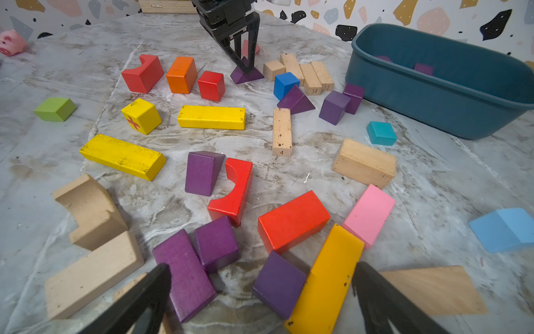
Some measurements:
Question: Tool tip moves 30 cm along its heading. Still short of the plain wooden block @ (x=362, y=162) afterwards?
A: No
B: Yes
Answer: A

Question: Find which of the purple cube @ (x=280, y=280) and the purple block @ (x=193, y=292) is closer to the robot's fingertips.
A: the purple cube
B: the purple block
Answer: A

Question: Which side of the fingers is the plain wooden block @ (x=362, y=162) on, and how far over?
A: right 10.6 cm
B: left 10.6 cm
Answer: A

